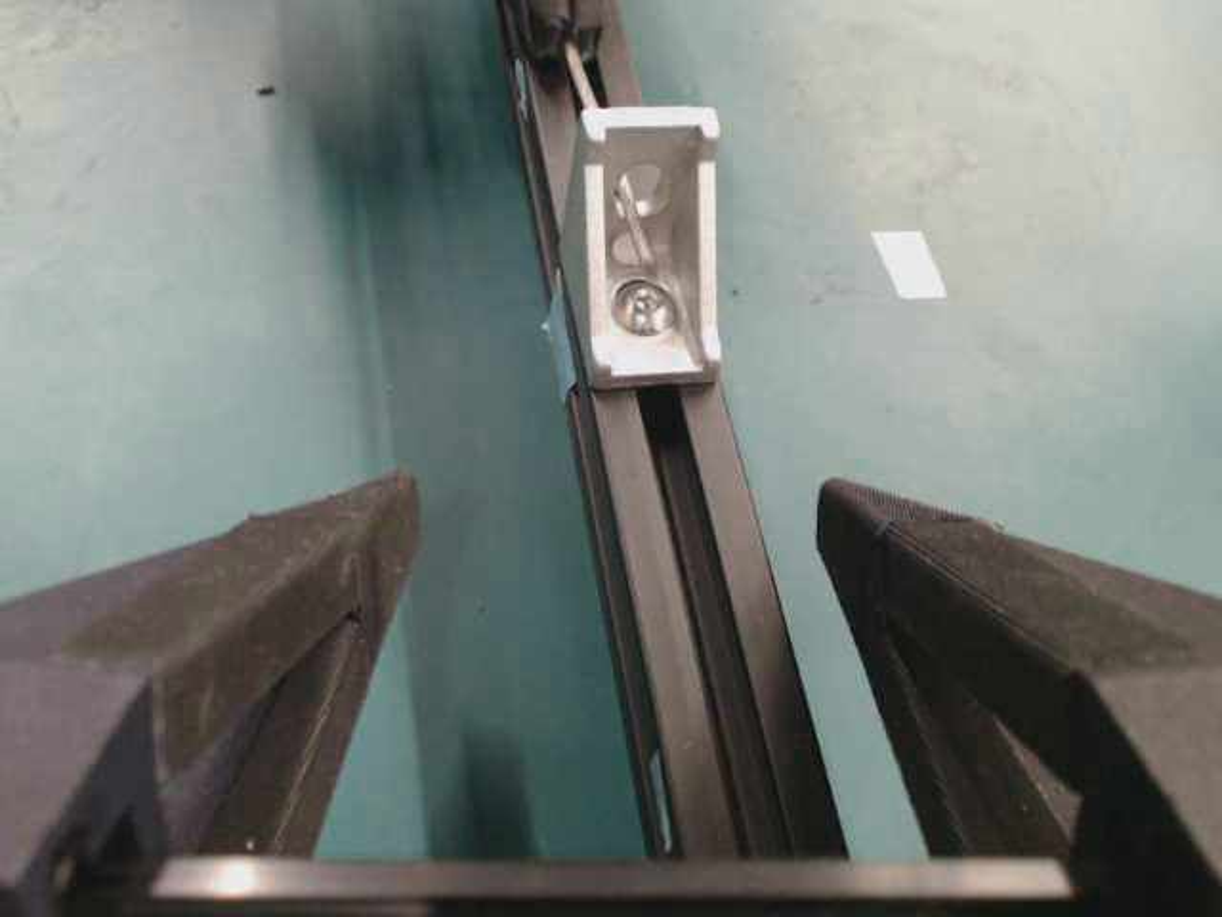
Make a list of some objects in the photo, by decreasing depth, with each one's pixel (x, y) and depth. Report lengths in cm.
- white paper sticker: [909, 262], 24.4 cm
- silver metal corner bracket: [638, 232], 17.8 cm
- silver screw: [642, 308], 17.5 cm

